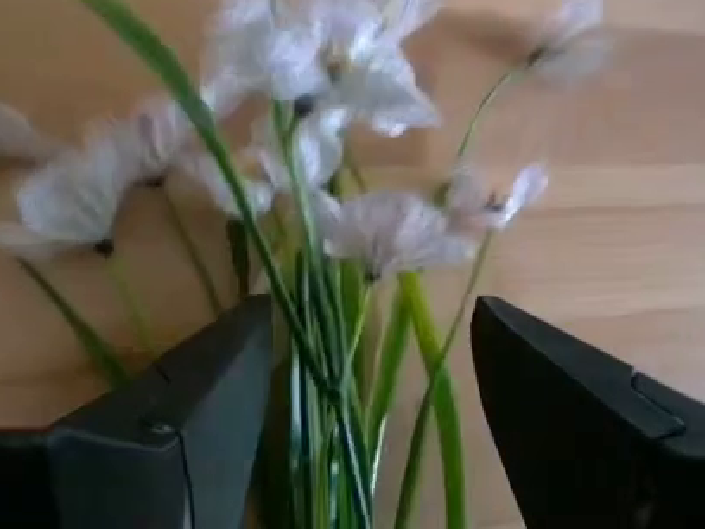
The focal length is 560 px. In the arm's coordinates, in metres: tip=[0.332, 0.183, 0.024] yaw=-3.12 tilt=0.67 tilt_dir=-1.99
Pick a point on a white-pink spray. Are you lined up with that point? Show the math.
White-pink spray: pixel (334, 64)
Spot straight below the gripper: (324, 326)
Gap right in the picture ≈ 0.003 m
Gap up in the picture ≈ 0.065 m
Picture right, in the arm's axes = (cos(yaw), sin(yaw)) = (cos(-3.12), sin(-3.12)) = (-1.000, -0.022)
Picture up, in the arm's axes = (-sin(yaw), cos(yaw)) = (0.022, -1.000)
Move = gap right × picture right + gap up × picture up = 0.003 × (-1.000, -0.022) + 0.065 × (0.022, -1.000) = (-0.002, -0.065) m
Target = tip + move = (0.332, 0.183) + (-0.002, -0.065) = (0.330, 0.118) m
Length of the move = √((-0.002)² + (-0.065)²) = 0.065 m
Lined up (within 0.02 m)? 0.065 ≥ 0.02, so no
